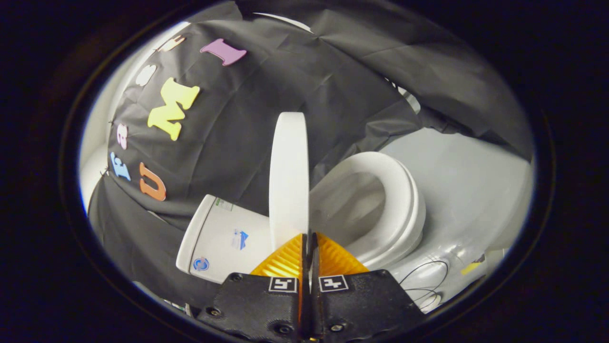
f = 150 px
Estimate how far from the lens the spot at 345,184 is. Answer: Roughly 0.440 m.
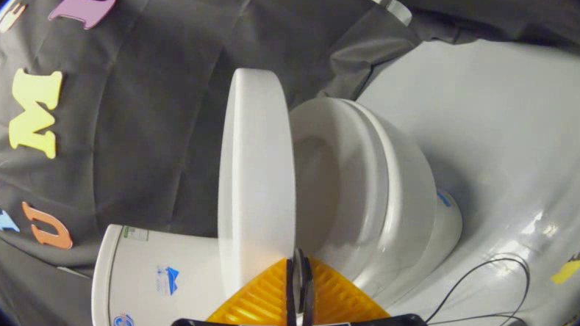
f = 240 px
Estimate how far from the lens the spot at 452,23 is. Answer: Roughly 0.465 m.
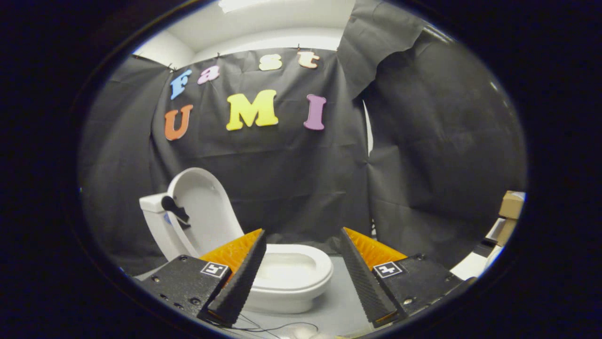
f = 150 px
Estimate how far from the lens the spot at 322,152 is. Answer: Roughly 1.152 m.
